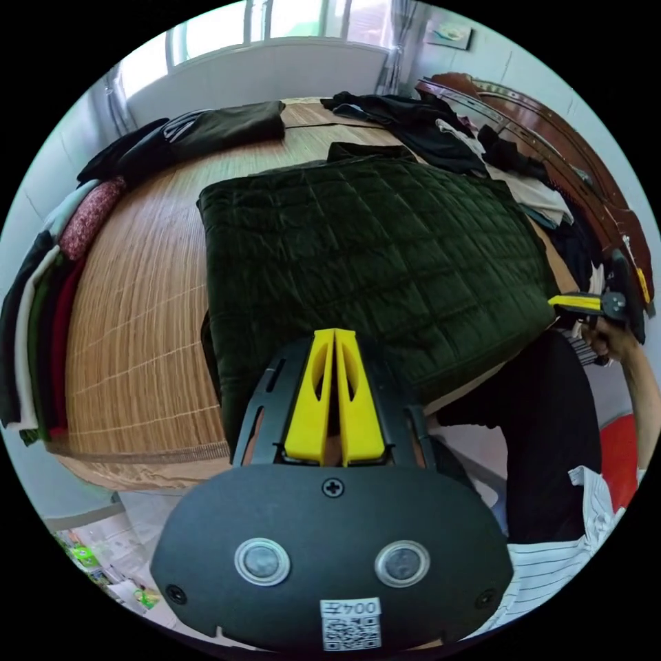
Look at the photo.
Operator: Which is the more distant of the spot at pixel (341, 321) and the spot at pixel (472, 248)?
Robot: The spot at pixel (472, 248)
Operator: What's the z-distance of the spot at pixel (467, 235) from the camera, in centimetres?
Robot: 23.4cm
Operator: farther from camera: the spot at pixel (444, 343) or the spot at pixel (245, 357)?
Robot: The spot at pixel (444, 343)
Operator: Depth-wise, the spot at pixel (225, 306) or the spot at pixel (348, 189): which comes first?
Robot: The spot at pixel (225, 306)
Operator: How far is the spot at pixel (245, 357) from the spot at pixel (348, 189), in centimetres?
Robot: 28.2cm
